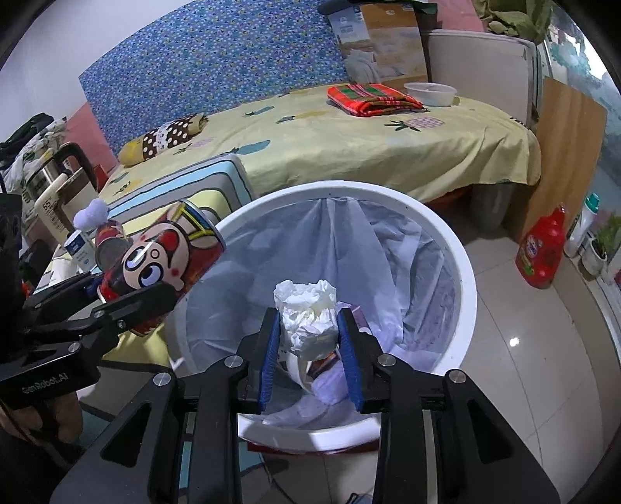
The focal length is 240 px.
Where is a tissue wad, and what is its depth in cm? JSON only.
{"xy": [309, 316], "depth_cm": 11.1}
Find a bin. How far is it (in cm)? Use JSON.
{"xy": [463, 278], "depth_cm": 13.7}
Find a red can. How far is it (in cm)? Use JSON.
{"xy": [167, 255], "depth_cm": 12.4}
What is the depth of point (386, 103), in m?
0.62
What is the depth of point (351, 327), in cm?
10.2
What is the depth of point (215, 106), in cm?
116.8
